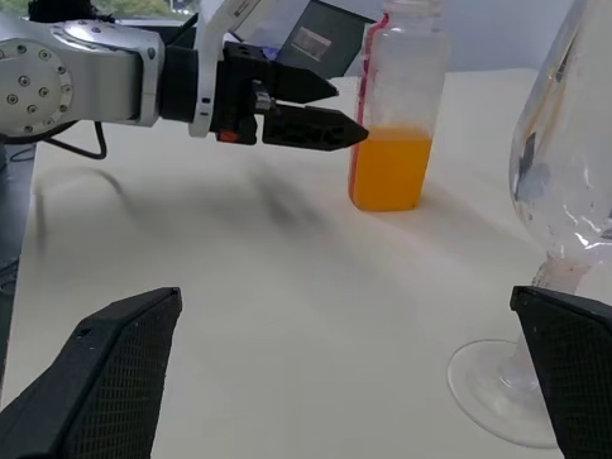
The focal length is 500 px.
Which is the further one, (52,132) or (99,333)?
(52,132)

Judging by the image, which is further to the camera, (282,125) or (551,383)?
(282,125)

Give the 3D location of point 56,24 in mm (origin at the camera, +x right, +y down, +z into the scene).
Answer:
(-157, -129, 314)

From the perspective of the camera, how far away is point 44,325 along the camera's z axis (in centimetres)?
26.1

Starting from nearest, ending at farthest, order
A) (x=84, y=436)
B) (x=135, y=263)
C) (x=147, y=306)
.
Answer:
(x=84, y=436), (x=147, y=306), (x=135, y=263)

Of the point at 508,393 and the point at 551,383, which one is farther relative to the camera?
the point at 508,393

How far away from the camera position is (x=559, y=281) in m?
0.206

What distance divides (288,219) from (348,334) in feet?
0.431

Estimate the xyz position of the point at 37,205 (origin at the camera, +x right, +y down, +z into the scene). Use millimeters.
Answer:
(-200, -18, 367)

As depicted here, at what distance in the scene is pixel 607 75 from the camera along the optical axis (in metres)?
0.155

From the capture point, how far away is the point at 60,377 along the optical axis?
63 millimetres

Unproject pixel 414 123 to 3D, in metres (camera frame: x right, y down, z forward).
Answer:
(0.081, -0.079, 0.380)

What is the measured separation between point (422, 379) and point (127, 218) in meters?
0.236

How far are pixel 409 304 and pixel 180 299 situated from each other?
22.0cm

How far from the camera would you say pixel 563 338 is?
0.282 ft

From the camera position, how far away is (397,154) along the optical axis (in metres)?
0.386

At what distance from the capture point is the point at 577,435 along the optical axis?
8.0cm

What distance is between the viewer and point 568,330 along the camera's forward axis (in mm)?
85

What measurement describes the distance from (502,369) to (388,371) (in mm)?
59

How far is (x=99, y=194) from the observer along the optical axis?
1.275 feet

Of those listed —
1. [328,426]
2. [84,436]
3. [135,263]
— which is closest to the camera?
[84,436]

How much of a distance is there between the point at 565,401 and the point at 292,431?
149mm

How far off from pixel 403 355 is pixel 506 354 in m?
0.057
